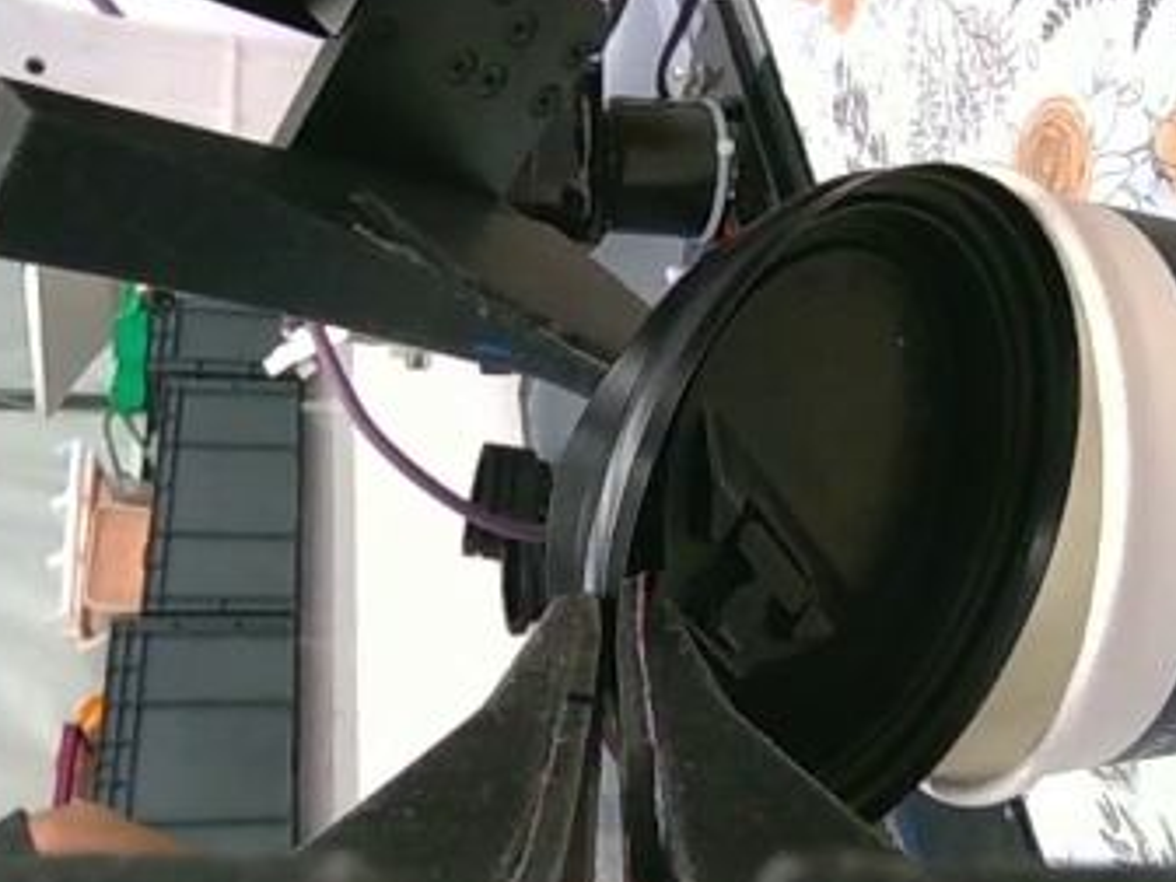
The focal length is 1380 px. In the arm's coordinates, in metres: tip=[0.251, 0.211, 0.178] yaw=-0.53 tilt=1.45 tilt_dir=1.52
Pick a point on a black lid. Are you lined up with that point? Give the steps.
Black lid: pixel (827, 439)
Going straight down, the gripper lands at: (1095, 632)
Gap right in the image ≈ -0.015 m
Gap up in the image ≈ 0.025 m
Image right, in the arm's axes = (cos(yaw), sin(yaw)) = (cos(-0.53), sin(-0.53)) = (0.863, -0.506)
Image up, in the arm's axes = (-sin(yaw), cos(yaw)) = (0.506, 0.863)
Move = gap right × image right + gap up × image up = -0.015 × (0.863, -0.506) + 0.025 × (0.506, 0.863) = (0.000, 0.029) m
Target = tip + move = (0.251, 0.211) + (0.000, 0.029) = (0.251, 0.240) m
Distance to move = √(0.000² + 0.029²) = 0.029 m
Lined up (within 0.02 m)? 0.029 ≥ 0.02, so no
